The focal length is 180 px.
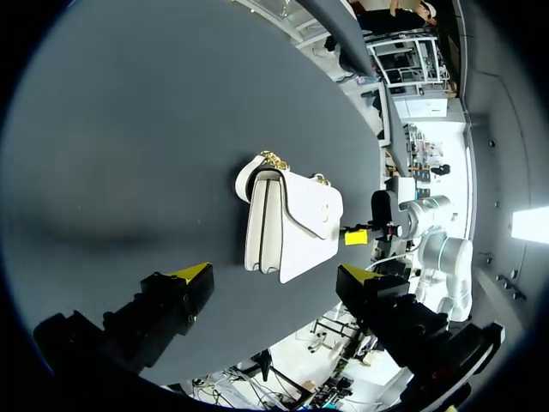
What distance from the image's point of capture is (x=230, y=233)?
24.0cm

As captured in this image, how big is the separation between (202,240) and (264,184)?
0.105 m

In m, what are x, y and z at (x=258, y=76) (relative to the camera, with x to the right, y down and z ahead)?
(-0.026, -0.211, 0.248)

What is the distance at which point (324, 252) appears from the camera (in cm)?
29.5

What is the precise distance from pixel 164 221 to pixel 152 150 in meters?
0.080

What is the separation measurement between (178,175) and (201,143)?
0.157ft

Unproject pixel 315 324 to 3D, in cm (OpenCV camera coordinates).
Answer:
(59.1, 174.5, 215.7)

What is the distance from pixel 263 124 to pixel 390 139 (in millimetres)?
1394

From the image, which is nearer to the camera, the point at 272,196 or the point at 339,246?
the point at 272,196

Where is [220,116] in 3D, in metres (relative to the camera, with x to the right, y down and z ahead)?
(-0.072, -0.116, 0.213)

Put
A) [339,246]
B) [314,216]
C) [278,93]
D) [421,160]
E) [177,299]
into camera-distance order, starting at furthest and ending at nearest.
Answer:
[421,160] → [339,246] → [278,93] → [314,216] → [177,299]

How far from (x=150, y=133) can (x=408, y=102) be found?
502.3 cm

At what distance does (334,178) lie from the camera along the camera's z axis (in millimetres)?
427

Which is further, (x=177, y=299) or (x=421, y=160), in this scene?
(x=421, y=160)

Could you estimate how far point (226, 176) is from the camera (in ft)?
0.755

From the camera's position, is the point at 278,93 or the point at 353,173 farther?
the point at 353,173

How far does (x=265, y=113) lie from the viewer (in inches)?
10.45

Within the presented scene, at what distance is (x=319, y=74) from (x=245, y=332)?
23.71 inches

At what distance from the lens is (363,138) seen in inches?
23.14

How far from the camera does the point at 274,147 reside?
284 mm

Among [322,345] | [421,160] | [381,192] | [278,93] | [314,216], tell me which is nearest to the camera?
[314,216]

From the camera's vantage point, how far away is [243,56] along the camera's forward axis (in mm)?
221

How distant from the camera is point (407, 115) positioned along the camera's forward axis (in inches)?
139.90
